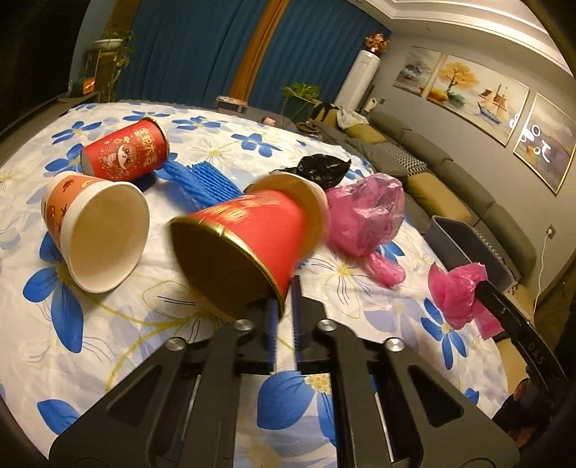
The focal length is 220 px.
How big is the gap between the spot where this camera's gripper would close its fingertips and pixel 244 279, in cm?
2.6

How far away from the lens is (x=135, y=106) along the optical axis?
349mm

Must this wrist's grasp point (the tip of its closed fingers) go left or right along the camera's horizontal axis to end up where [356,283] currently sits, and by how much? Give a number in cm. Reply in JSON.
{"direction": "right", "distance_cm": 7.1}

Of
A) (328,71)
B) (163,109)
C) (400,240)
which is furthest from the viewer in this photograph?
(328,71)

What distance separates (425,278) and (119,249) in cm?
36.2

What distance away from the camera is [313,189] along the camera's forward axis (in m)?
0.15

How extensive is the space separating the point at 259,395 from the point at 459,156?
240.5 centimetres

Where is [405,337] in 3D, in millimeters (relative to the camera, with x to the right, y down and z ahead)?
(121, 109, 176)

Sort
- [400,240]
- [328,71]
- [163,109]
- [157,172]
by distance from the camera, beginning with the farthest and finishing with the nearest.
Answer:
[328,71], [163,109], [400,240], [157,172]

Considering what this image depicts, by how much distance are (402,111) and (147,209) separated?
3.01 m

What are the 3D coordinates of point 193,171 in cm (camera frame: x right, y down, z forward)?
(-9.9, -6.1, 21.6)

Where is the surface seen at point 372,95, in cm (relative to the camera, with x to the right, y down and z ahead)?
(132.5, -203.7, 269.7)

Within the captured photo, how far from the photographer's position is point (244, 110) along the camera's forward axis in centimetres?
143.2

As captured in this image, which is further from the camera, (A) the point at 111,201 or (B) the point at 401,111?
(B) the point at 401,111

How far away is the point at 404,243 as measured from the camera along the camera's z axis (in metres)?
0.32

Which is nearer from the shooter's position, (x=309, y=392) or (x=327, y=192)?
(x=309, y=392)

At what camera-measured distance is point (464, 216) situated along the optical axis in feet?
4.08

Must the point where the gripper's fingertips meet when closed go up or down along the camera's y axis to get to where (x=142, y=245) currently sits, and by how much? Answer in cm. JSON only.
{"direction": "up", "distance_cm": 2.3}

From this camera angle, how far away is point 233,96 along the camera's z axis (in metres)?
2.55

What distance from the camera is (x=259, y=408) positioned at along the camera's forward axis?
9.6cm

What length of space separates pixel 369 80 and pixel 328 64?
0.64m

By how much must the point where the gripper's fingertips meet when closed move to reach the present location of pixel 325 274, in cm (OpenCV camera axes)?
(3.9, 0.8, 7.1)

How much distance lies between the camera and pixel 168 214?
0.589ft

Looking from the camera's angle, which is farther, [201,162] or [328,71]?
[328,71]

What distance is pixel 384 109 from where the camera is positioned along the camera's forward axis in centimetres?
250.2

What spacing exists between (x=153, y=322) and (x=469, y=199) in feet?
6.74

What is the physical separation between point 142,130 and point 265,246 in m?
0.18
